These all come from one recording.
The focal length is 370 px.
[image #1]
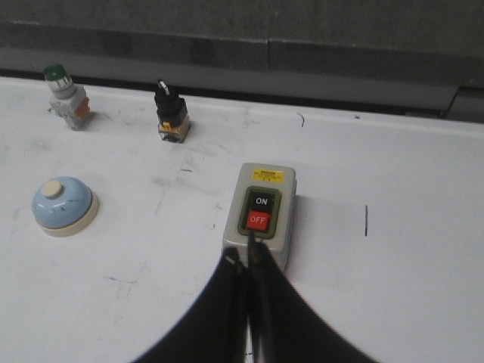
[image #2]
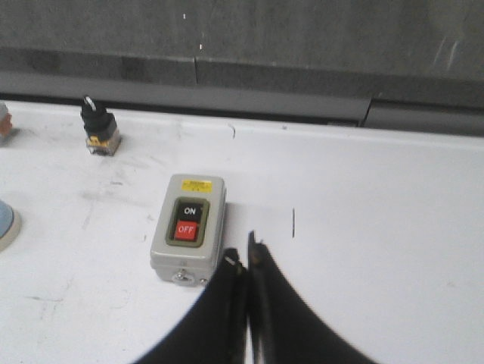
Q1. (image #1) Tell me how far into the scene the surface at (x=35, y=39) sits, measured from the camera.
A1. 19.7 in

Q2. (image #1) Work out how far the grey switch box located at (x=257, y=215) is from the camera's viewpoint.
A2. 12.9 in

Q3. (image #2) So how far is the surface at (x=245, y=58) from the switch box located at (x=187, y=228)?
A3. 8.8 in

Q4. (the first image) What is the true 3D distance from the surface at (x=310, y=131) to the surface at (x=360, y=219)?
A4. 5.3 in

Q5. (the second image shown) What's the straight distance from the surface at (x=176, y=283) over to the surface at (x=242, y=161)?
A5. 6.8 in

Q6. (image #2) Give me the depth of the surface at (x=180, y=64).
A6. 17.6 in

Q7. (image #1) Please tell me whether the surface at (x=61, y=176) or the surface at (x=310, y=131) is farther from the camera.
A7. the surface at (x=310, y=131)

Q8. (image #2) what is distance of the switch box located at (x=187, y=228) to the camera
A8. 13.1 in

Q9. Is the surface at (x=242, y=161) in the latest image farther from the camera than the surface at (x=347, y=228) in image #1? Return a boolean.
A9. true

